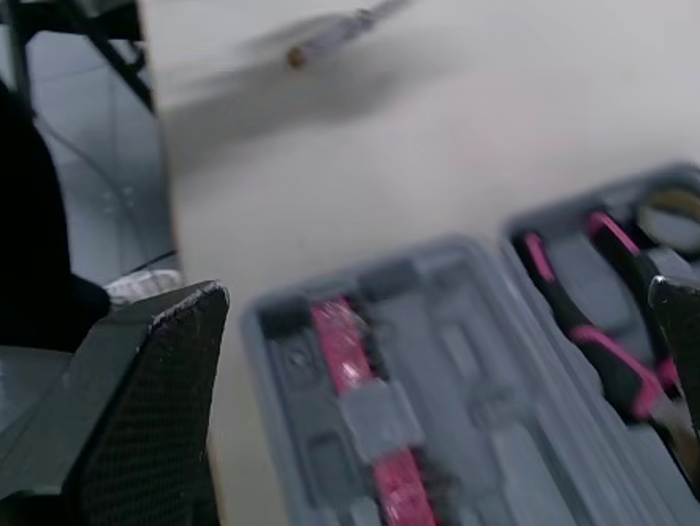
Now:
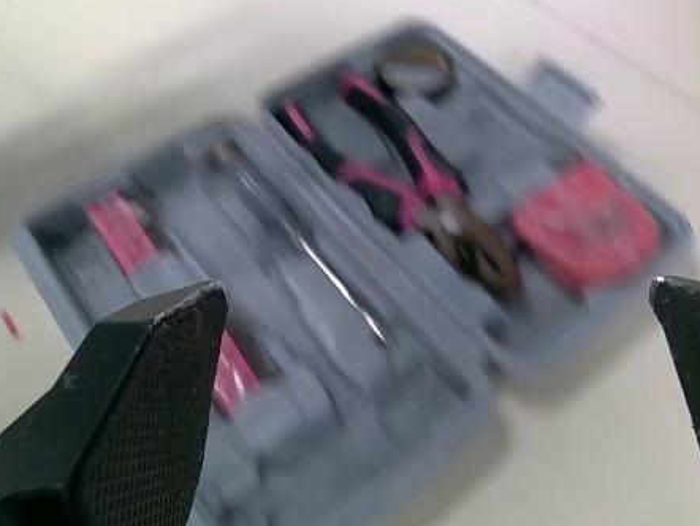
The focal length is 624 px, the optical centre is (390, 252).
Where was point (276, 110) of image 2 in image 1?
[516, 240]
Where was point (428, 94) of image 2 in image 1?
[687, 253]
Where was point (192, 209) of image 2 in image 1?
[413, 334]
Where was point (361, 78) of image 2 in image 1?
[614, 222]
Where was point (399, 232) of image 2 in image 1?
[631, 423]
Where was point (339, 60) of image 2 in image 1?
[594, 198]
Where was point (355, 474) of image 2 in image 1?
out of view
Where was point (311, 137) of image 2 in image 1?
[549, 279]
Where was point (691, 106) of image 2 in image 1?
out of view
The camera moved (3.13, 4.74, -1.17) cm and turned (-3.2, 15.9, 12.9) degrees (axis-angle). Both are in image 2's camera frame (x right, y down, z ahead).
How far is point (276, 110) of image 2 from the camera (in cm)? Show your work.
Same point in image 1: (516, 240)
Lens distortion: small
With the camera's turn undone = (516, 240) rotated by (3.2, -15.9, -12.9) degrees = (333, 197)
Parallax in y = 197 - 110 = 87 px
Pixels from centre = 197 - 252 = -55 px
Depth = (focal length · move down - pixels from centre · move ahead) / parallax = (624 · 4.74 - (-55) · (-1.17)) / 87 = (2957.76 - 64.35) / 87 = 2893.41 / 87 = 33.3 cm
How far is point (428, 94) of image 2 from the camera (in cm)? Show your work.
Same point in image 1: (687, 253)
Lens distortion: small
With the camera's turn undone = (687, 253) rotated by (3.2, -15.9, -12.9) degrees = (487, 177)
Parallax in y = 177 - 94 = 83 px
Pixels from centre = 177 - 252 = -75 px
Depth = (focal length · move down - pixels from centre · move ahead) / parallax = (624 · 4.74 - (-75) · (-1.17)) / 83 = (2957.76 - 87.75) / 83 = 2870.01 / 83 = 34.6 cm
